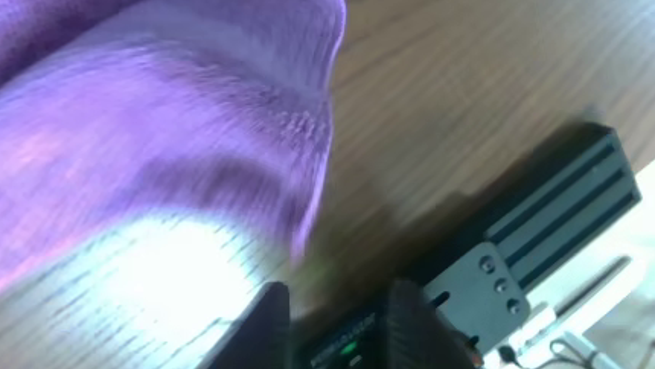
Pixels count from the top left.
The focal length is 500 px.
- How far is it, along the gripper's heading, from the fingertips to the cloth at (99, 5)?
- Roughly 0.145 m.
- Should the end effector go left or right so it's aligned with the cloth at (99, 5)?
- Left.
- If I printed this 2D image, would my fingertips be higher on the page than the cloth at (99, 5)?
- No.
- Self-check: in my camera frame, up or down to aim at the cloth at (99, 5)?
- Up.
